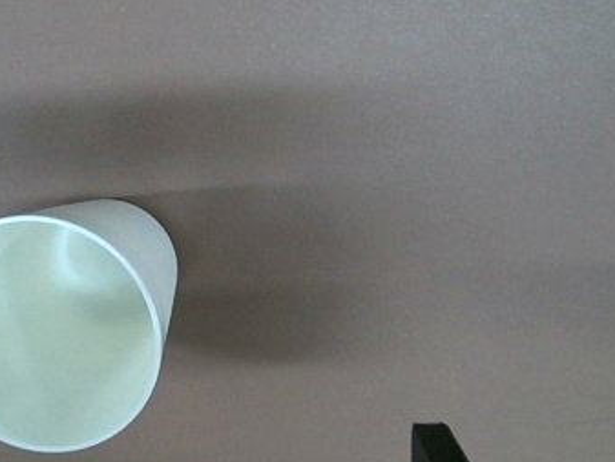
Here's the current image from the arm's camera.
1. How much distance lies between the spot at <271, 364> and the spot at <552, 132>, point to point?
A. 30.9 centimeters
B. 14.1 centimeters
B
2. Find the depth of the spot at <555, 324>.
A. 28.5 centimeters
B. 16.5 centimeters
A
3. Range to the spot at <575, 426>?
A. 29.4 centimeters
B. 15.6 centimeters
A
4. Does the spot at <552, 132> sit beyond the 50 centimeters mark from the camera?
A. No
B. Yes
A
